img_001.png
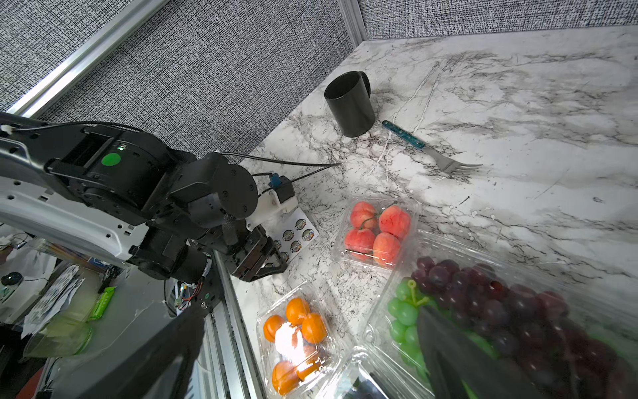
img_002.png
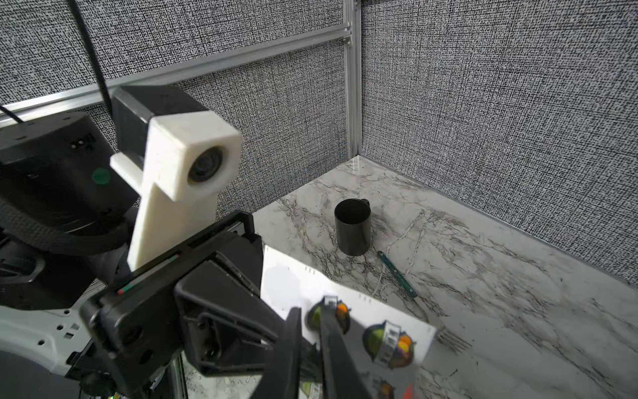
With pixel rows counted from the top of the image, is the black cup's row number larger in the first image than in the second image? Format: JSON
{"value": "no"}
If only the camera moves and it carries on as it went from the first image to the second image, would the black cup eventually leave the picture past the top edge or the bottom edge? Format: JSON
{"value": "the bottom edge"}
